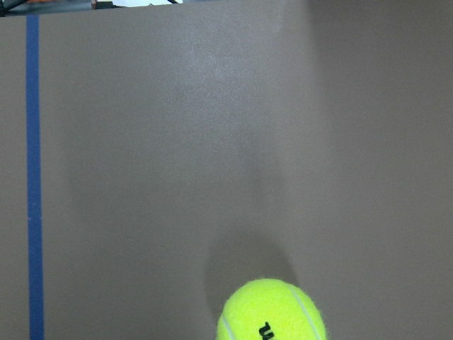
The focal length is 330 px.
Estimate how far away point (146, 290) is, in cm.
24.2
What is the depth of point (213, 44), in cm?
27.6
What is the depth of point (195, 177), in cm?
25.8
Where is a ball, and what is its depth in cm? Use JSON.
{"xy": [272, 313], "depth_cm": 19.0}
